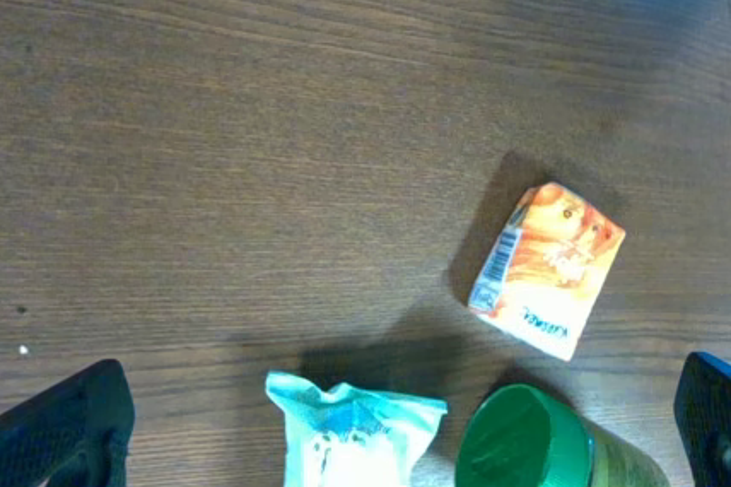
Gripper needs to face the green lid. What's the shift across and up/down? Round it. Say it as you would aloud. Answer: five centimetres right, fourteen centimetres down
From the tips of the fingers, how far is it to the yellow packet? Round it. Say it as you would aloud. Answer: nineteen centimetres
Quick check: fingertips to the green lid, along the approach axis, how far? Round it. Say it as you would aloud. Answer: ten centimetres
